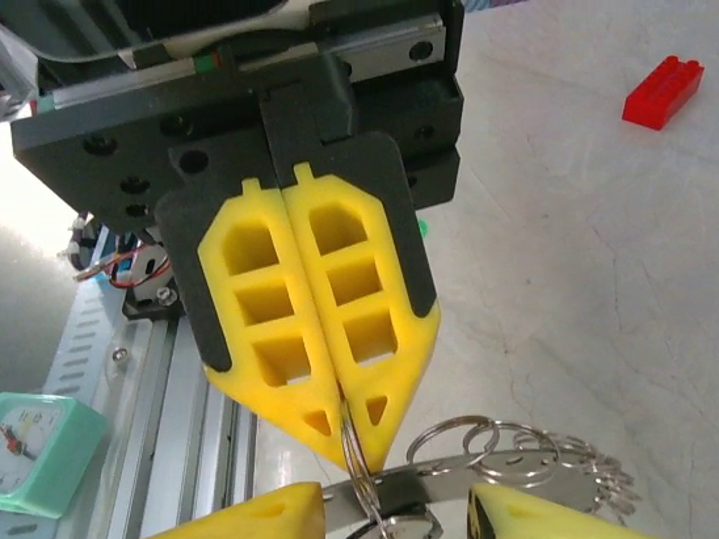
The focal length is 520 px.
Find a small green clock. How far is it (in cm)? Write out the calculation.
Pixel: (36, 442)
Edges: (27, 513), (45, 397)
Size in pixels = sqrt((45 - 27)^2 + (513 - 397)^2) = 117 px
Physical size ≈ 6.3 cm
Depth = focal length * physical size / size in pixels = 520 * 6.3 / 117 = 28.0 cm
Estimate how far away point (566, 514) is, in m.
0.076
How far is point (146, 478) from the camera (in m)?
0.292
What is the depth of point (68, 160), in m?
0.110
